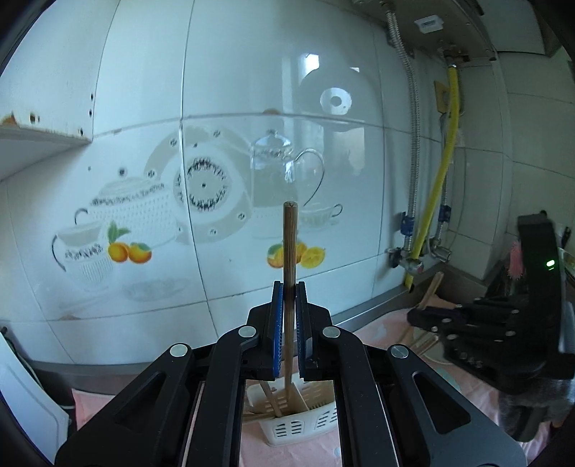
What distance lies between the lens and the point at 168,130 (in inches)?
8.51

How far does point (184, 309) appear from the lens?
0.288m

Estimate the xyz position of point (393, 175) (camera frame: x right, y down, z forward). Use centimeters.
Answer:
(20.1, -11.1, 38.5)

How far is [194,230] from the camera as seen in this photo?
266mm

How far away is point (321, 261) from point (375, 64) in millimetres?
384

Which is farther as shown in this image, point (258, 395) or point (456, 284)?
point (456, 284)

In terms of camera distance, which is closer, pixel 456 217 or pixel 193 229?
pixel 193 229

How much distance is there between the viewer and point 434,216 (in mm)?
443

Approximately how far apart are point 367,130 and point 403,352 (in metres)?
0.359

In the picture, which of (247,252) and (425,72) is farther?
(425,72)

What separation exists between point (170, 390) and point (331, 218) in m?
0.328

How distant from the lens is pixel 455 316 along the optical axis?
0.144 m

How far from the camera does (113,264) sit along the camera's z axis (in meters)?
0.225

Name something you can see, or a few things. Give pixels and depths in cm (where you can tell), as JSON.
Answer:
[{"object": "wooden chopstick", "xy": [289, 244], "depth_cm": 11.0}, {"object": "white slotted holder", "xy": [288, 429]}]

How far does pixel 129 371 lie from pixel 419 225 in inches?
26.75

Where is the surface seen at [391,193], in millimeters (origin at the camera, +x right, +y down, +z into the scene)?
(197, -76, 395)

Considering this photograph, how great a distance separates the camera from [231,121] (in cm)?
24.6

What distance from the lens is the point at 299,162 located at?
0.986 feet
